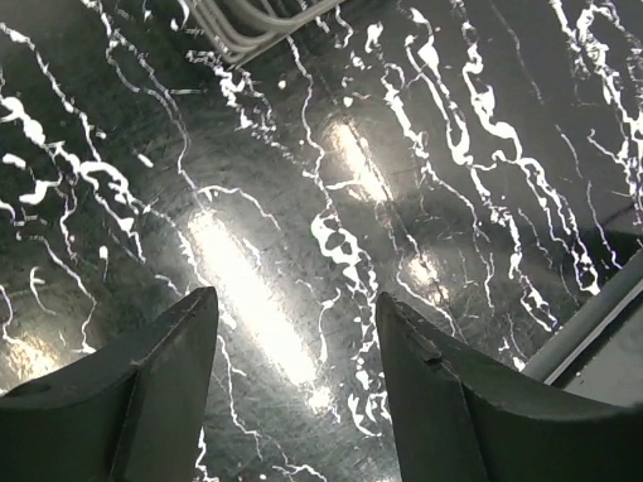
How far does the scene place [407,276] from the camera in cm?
36.3

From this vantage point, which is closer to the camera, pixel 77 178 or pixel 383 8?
pixel 77 178

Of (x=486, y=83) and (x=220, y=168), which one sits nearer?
(x=220, y=168)

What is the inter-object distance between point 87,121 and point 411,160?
0.720 feet

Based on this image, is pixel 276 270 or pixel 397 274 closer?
pixel 276 270

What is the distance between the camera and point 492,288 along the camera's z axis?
39.5cm

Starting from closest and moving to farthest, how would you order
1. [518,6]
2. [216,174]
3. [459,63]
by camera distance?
1. [216,174]
2. [459,63]
3. [518,6]

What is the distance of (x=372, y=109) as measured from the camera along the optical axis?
351 millimetres

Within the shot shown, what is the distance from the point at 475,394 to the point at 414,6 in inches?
13.93

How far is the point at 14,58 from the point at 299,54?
0.170m

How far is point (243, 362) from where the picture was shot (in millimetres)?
314

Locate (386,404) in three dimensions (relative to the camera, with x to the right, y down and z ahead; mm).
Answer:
(47, 118, 356)

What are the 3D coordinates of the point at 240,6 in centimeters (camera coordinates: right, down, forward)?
(-5.2, -15.0, 31.2)

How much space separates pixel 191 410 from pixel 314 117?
0.829 ft

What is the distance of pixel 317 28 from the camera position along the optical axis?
33.4 centimetres

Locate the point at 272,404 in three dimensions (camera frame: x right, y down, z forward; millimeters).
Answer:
(-32, 107, 322)

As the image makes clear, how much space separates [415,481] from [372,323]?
0.813ft

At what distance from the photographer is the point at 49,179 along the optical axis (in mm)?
269

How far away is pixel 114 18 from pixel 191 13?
46mm

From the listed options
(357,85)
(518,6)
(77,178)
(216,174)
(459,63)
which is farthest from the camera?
(518,6)

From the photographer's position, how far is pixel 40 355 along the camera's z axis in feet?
0.876

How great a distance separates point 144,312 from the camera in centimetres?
28.9

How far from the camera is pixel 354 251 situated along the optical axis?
1.135 ft
